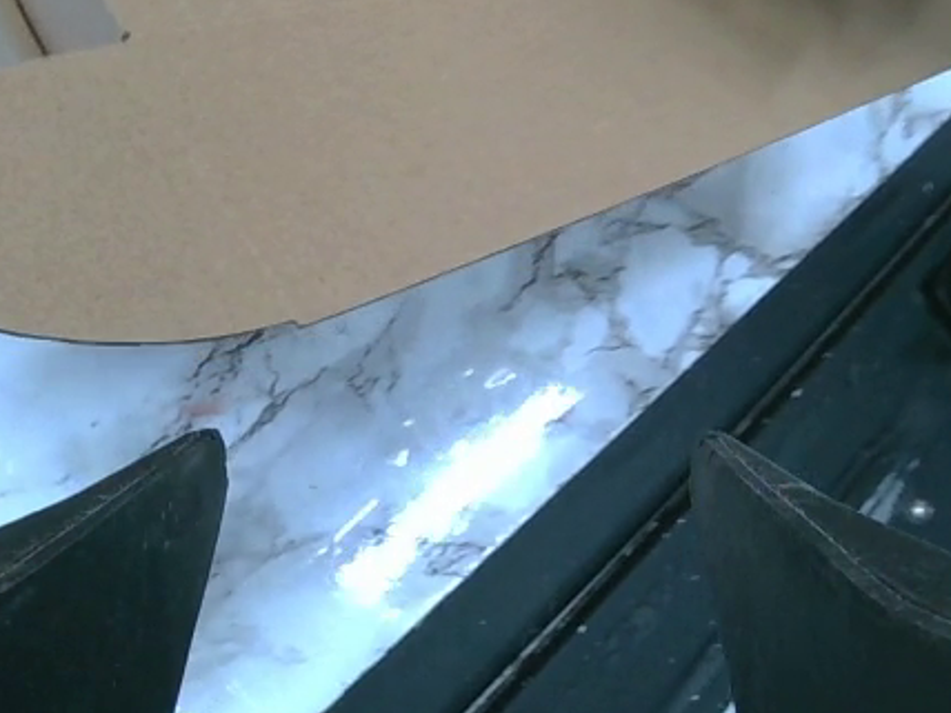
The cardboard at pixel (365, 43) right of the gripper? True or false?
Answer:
False
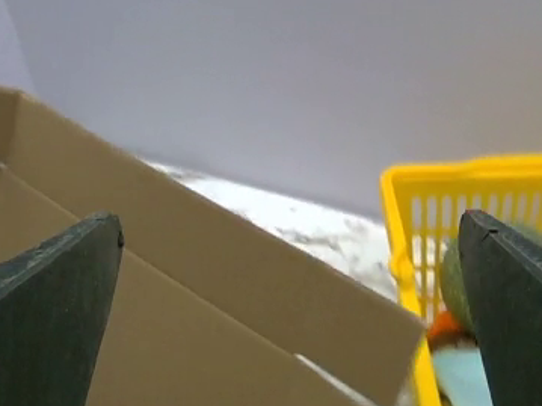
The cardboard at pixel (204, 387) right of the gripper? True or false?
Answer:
False
